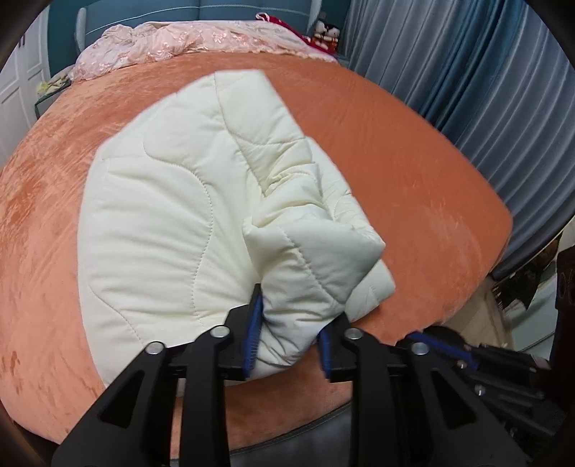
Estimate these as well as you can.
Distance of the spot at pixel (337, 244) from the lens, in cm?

Approx. 8.2 cm

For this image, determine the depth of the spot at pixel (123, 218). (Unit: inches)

Approx. 4.9 in

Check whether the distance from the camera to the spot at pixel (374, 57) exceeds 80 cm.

Yep

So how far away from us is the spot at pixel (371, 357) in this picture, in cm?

Approx. 6.2 cm

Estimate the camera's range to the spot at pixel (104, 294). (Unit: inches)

Approx. 3.9 in

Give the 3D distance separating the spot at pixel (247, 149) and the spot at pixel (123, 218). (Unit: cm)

Approx. 10.1 cm

